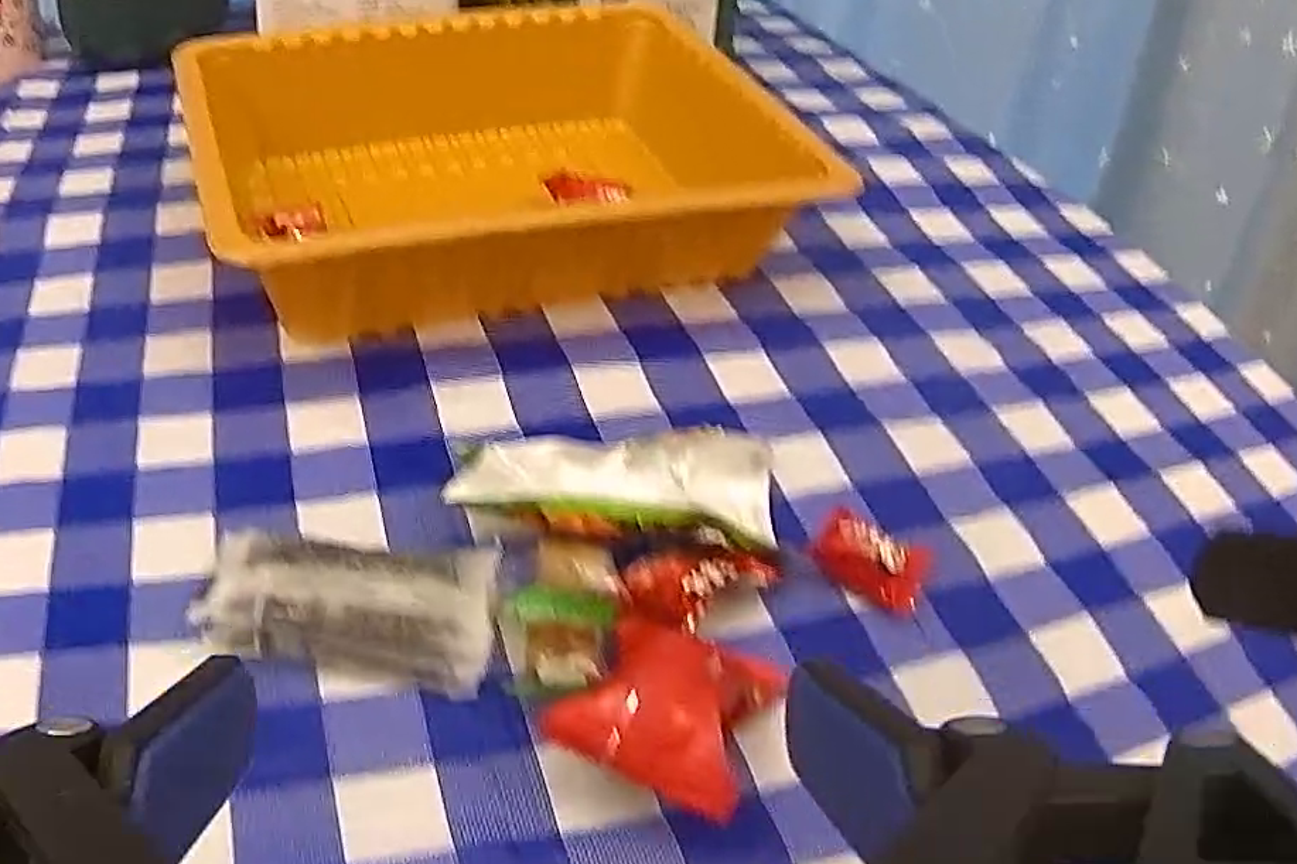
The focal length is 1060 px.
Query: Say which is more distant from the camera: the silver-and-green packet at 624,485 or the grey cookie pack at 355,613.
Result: That's the silver-and-green packet.
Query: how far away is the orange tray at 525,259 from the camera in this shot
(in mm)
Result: Around 417 mm.
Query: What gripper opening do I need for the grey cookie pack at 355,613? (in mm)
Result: I'd estimate 39 mm.
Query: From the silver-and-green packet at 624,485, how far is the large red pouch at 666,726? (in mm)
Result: The distance is about 100 mm.
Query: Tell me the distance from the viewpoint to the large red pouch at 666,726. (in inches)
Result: About 9.9 in.
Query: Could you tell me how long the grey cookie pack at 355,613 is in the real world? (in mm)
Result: My estimate is 86 mm.
